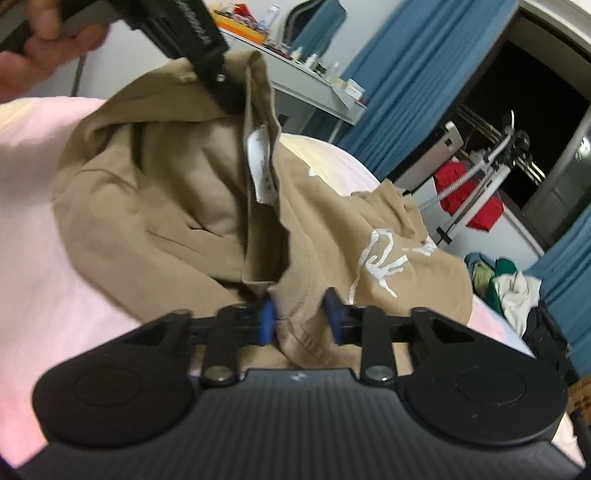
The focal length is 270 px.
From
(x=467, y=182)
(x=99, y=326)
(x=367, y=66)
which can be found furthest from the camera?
(x=367, y=66)

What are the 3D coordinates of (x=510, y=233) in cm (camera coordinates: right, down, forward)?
(126.4, 1.6, 129.3)

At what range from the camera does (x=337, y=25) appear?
1.515 metres

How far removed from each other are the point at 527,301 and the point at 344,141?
165.7cm

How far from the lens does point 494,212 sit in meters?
1.101

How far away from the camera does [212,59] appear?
4.66 inches

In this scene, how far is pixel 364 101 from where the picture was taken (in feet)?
6.221

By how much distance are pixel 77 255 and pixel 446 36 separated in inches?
90.02

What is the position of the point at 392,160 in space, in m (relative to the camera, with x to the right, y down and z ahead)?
(0.637, -0.491, 1.773)

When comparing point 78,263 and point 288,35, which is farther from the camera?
point 288,35

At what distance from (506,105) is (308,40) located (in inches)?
61.39

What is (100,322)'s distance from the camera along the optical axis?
12.4cm

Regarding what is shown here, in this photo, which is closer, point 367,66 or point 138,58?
point 138,58

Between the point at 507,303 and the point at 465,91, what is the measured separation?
1525 mm

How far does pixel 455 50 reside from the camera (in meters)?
1.380

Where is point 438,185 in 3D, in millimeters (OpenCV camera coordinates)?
(700, -234, 1251)

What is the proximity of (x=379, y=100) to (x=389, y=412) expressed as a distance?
6.939 ft

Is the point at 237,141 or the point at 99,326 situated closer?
the point at 99,326

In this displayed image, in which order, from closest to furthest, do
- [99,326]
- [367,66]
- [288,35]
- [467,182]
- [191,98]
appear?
[99,326] < [191,98] < [467,182] < [288,35] < [367,66]

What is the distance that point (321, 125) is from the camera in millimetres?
2119

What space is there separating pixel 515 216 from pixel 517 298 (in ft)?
2.125

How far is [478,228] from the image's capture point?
1182mm

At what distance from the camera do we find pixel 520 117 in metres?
1.410
